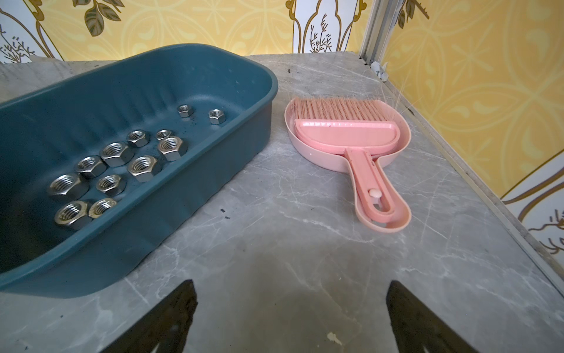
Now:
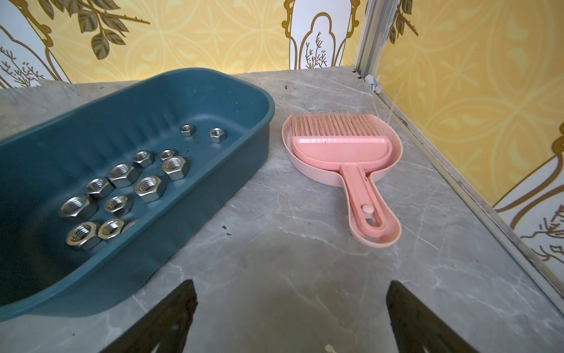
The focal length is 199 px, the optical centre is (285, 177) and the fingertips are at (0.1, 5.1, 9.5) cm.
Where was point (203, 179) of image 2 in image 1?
[200, 156]
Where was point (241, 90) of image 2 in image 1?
[242, 68]
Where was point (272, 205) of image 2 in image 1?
[273, 189]
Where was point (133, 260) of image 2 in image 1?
[124, 239]
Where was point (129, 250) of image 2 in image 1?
[118, 228]
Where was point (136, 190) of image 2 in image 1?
[130, 170]
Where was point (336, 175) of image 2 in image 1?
[342, 159]
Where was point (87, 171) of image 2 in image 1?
[78, 150]
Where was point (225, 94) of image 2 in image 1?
[225, 73]
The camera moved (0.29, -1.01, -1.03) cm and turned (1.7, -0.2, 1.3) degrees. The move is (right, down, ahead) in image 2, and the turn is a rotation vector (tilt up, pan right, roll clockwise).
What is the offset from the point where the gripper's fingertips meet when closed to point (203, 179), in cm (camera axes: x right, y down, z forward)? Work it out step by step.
In image 1: (200, 156)
Lens distortion: small, but non-square pixels can throw off triangulation
Depth by eye ≈ 15.6 cm
Right of the camera = (x - centre x) * depth / focal length = (203 - 285) * 15.6 / 199 = -6.4 cm
Down from the camera = (y - centre y) * depth / focal length = (179 - 177) * 15.6 / 199 = 0.2 cm
From the fingertips = (right, down, depth) - fingertips = (-6.4, 0.2, 15.6) - (0.1, 5.1, 9.5) = (-6.5, -4.9, 6.1) cm
Between the fingers? no
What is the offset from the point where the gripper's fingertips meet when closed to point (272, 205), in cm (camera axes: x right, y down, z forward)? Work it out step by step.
In image 1: (273, 189)
Lens distortion: small, but non-square pixels can throw off triangulation
Depth by eye ≈ 21.4 cm
Right of the camera ≈ -1.4 cm
Down from the camera ≈ 2.8 cm
From the fingertips = (right, down, depth) - fingertips = (-1.4, 2.8, 21.4) - (0.1, 5.1, 9.5) = (-1.5, -2.3, 11.9) cm
Between the fingers? no
